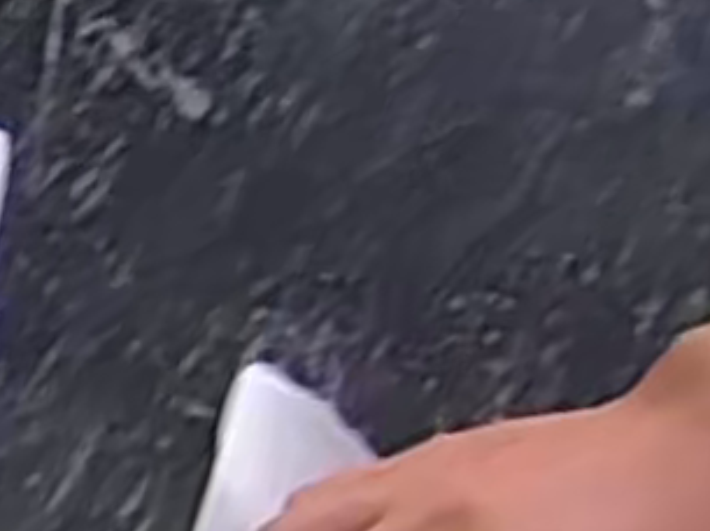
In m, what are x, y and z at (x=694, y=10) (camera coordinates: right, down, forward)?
(0.105, -0.079, 0.581)

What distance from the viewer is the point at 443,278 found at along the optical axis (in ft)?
1.731

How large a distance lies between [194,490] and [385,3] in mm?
177

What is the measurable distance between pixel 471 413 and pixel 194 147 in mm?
117

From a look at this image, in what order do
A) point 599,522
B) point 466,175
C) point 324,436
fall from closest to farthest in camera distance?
point 599,522 < point 324,436 < point 466,175

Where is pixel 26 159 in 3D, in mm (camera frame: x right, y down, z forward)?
(-98, -31, 547)

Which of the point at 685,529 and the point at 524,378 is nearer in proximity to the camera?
the point at 685,529

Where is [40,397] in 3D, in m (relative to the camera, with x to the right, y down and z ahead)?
(-0.087, 0.036, 0.509)

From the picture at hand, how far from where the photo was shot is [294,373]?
51.0 centimetres

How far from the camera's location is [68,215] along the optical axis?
1.764ft

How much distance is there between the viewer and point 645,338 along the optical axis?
1.704 feet

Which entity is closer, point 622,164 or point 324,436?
point 324,436

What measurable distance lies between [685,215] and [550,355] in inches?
2.38

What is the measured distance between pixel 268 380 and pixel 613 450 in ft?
0.323

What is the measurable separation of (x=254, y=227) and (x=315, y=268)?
0.022m

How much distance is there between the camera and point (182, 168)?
546 mm

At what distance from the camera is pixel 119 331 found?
0.517 meters

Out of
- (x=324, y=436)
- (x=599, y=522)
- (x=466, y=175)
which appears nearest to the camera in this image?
(x=599, y=522)

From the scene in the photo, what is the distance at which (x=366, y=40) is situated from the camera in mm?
575

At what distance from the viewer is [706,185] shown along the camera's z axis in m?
0.544

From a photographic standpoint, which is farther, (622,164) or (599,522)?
(622,164)

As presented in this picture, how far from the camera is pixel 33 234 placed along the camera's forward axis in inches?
21.01

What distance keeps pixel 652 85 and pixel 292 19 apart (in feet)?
0.368
